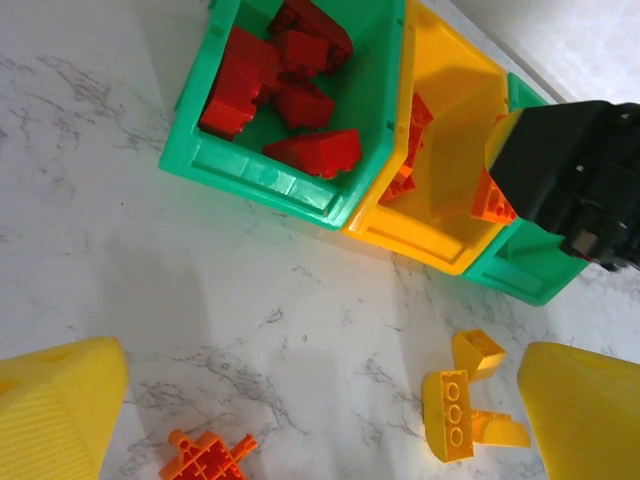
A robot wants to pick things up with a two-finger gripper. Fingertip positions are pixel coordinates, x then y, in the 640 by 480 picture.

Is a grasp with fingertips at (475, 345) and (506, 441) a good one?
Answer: No

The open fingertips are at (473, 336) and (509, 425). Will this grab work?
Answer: No

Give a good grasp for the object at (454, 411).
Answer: [[459, 471], [472, 391]]

